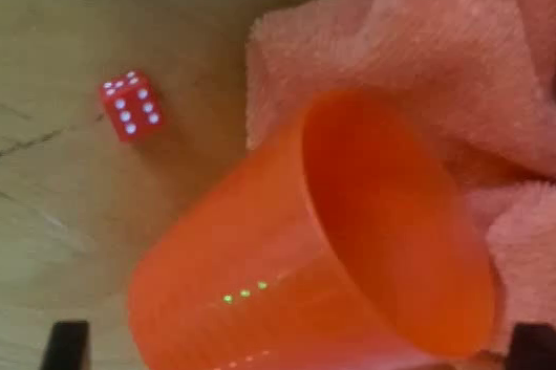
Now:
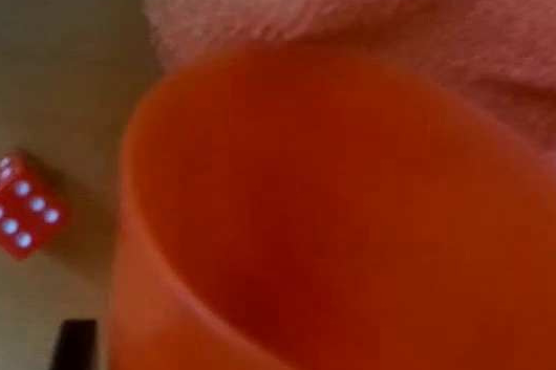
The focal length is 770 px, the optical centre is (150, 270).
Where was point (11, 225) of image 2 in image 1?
[125, 116]
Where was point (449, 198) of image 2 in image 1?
[407, 190]
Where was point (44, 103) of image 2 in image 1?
[169, 46]
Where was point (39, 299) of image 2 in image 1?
[119, 177]
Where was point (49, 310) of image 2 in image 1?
[123, 188]
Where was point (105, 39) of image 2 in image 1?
[223, 17]
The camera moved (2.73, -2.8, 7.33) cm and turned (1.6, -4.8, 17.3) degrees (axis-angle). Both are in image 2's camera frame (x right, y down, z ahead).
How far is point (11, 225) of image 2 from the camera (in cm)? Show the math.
In image 1: (125, 116)
Lens distortion: small
With the camera's turn undone = (125, 116) rotated by (-1.6, 4.8, -17.3) degrees = (147, 143)
Disparity in x = 147 - 11 = 136 px
Pixels from centre = 147 - 150 = -3 px
Depth = (focal length · move right - pixels from centre · move ahead) / disparity = (770 · 2.73 - (-3) · 7.33) / 136 = (2102.1 - (-21.99)) / 136 = 2124.09 / 136 = 15.6 cm
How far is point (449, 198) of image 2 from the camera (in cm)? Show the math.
In image 1: (407, 190)
Lens distortion: small
With the camera's turn undone = (407, 190) rotated by (-1.6, 4.8, -17.3) degrees = (445, 125)
Disparity in y = 125 - 198 = -73 px
Pixels from centre = 125 - 270 = -145 px
Depth = (focal length · move down - pixels from centre · move ahead) / disparity = (770 · (-2.8) - (-145) · 7.33) / (-73) = (-2156 - (-1062.85)) / (-73) = -1093.15 / (-73) = 15.0 cm
